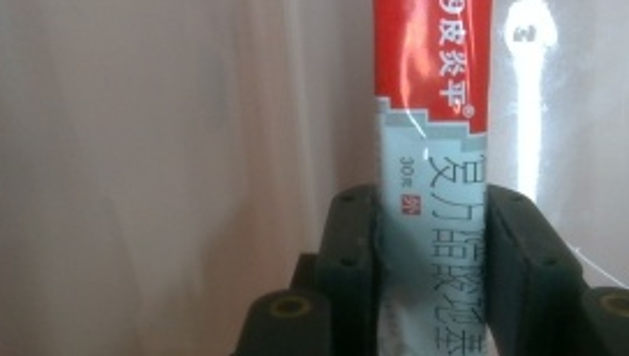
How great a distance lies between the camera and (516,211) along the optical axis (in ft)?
0.26

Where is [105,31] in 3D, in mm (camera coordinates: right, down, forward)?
(-66, -47, 171)

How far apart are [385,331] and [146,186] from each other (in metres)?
0.12

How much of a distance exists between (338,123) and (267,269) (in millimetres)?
59

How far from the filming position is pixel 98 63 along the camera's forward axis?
0.569ft

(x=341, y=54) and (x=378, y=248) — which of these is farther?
(x=341, y=54)

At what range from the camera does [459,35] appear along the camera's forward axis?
67 millimetres

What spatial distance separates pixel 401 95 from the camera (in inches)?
2.79

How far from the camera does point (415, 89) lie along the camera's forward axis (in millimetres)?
69

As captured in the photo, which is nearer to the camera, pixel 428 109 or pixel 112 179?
pixel 428 109

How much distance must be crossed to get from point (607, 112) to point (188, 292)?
15.8cm

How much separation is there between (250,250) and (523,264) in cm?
12.7

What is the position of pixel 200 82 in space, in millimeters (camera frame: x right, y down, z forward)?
(-36, -31, 170)

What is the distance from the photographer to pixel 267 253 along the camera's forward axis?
0.594 ft

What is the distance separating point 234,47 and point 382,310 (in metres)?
0.11

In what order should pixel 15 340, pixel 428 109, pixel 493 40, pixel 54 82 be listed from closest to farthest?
pixel 428 109 → pixel 493 40 → pixel 54 82 → pixel 15 340

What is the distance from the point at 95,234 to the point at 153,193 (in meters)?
0.03

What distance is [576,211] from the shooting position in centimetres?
16.2

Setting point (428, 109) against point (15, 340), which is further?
point (15, 340)

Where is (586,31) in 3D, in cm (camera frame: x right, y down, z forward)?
(8.5, -4.6, 14.9)

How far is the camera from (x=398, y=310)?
0.08 meters

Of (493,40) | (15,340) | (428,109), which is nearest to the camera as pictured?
(428,109)

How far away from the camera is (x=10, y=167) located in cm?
18.6
